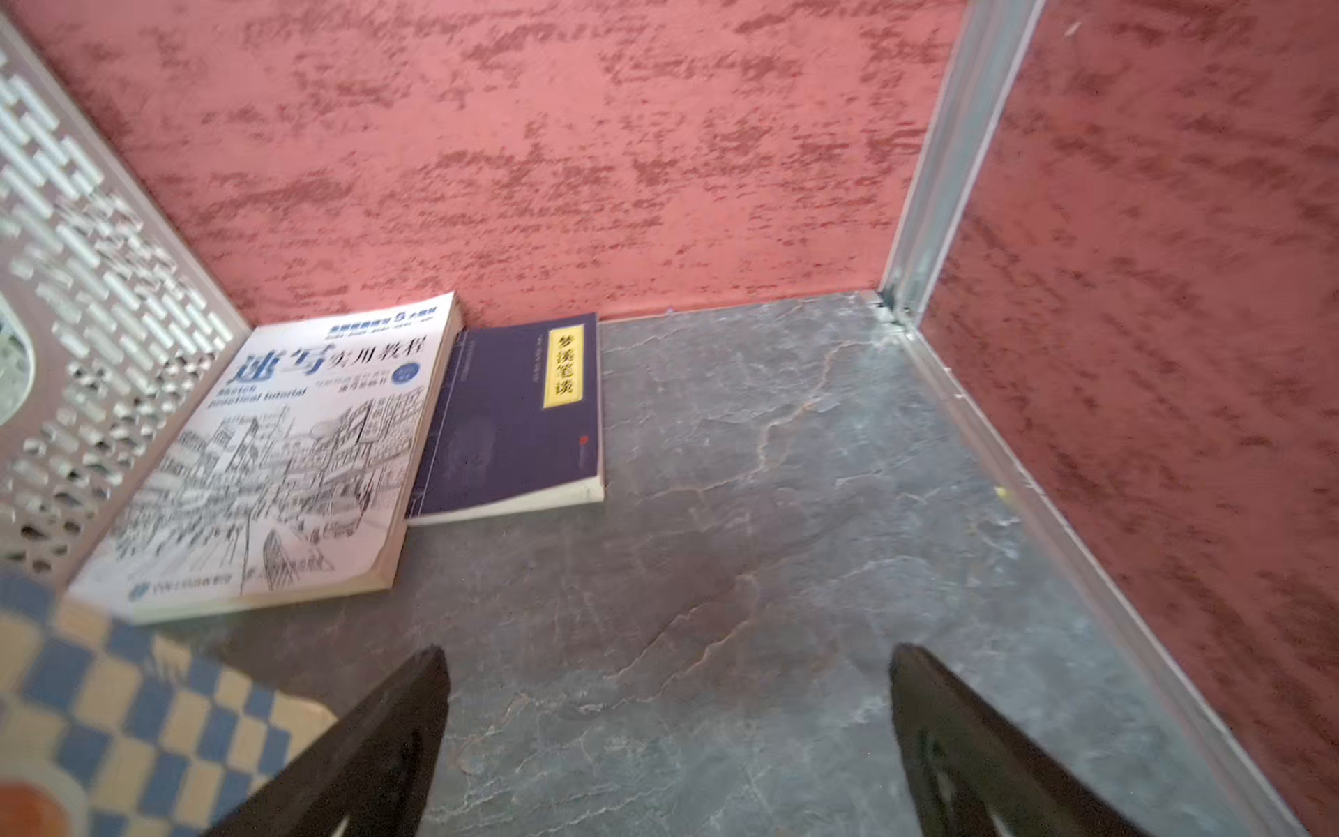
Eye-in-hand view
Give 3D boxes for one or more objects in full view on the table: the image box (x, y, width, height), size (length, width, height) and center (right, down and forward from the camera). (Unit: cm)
dark blue book: [407, 314, 197, 211], [17.4, 12.6, 1.6], [-11.6, -0.9, 36.1] cm

